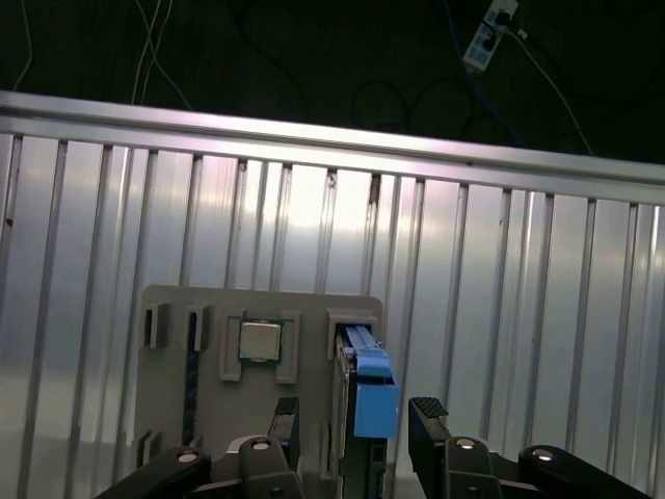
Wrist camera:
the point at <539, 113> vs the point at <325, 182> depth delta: 0.87 m.
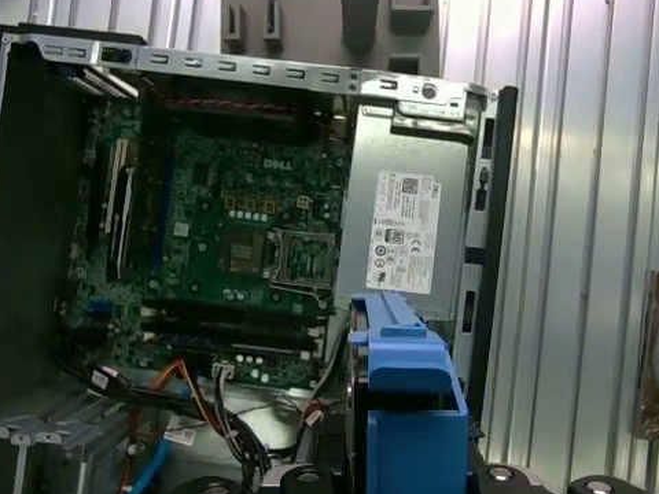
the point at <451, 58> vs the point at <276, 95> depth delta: 0.16 m.
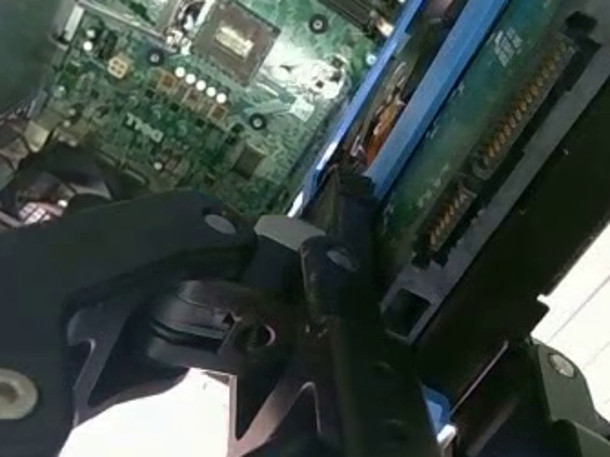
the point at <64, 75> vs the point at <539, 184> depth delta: 0.38 m.
